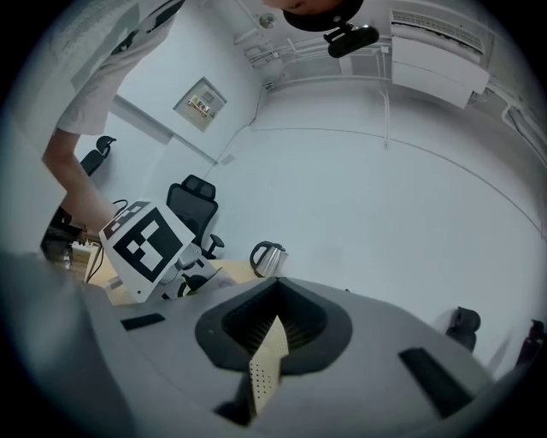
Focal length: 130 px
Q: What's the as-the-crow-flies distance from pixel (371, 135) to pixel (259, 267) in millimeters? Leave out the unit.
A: 1347
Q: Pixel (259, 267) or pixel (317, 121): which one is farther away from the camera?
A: pixel (317, 121)
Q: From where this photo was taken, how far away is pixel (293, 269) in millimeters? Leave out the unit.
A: 890
